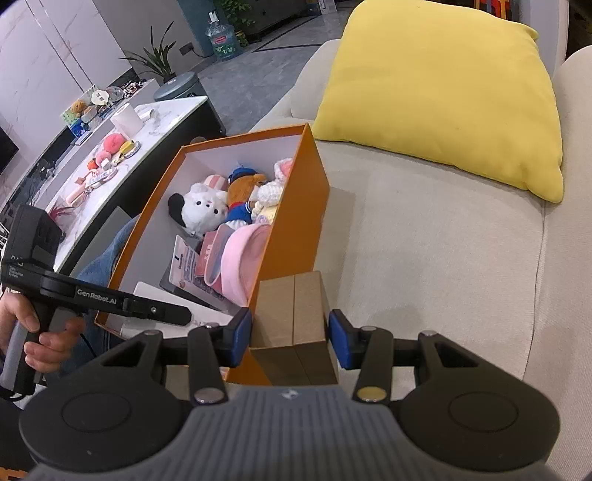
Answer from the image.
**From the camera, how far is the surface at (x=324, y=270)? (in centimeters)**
32.9 cm

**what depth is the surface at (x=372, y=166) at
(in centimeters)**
39.7 cm

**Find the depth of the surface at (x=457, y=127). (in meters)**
0.302 m

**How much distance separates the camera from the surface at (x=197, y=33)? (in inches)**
75.5 in

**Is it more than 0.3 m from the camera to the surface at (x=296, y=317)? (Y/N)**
N

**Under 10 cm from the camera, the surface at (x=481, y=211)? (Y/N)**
N

